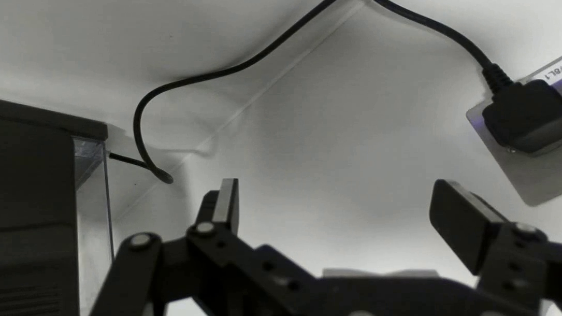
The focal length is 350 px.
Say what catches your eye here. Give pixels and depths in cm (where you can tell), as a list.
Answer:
- black plug [527, 116]: 25.4 cm
- socket plate [540, 182]: 26.3 cm
- black cable [269, 46]

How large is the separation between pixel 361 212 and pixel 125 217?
0.47 metres

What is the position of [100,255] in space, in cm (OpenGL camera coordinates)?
(-17.7, -9.6, -34.2)

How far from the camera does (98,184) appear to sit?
379 mm

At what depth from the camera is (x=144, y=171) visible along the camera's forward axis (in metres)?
0.54

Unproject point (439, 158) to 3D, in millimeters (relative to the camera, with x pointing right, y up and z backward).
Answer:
(135, 0, -310)

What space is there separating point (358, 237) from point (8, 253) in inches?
12.03

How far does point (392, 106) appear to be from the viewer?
0.34 m

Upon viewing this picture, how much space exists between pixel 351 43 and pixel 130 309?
35.8cm

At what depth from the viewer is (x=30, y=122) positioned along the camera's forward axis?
0.35 metres

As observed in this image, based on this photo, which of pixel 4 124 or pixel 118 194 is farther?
pixel 118 194

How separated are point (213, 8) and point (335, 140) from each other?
180mm

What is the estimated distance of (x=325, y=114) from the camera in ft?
1.29

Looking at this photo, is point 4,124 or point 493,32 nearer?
point 493,32

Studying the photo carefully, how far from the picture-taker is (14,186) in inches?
12.19

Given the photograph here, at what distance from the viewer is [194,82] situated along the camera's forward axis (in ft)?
1.30

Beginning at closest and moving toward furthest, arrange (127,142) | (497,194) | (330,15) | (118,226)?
(497,194) → (330,15) → (127,142) → (118,226)

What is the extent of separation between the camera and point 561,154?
258 millimetres
